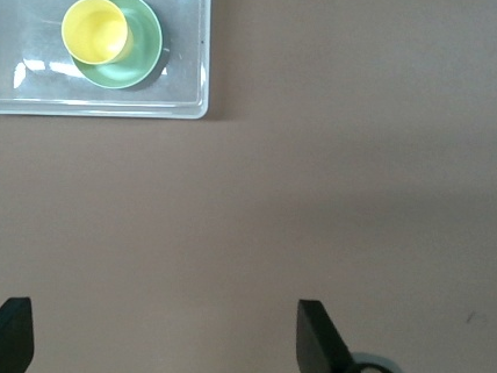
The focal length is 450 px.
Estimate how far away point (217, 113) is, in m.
0.610
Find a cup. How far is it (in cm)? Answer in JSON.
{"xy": [94, 29], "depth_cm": 54.5}
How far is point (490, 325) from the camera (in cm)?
62.2
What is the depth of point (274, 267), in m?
0.632
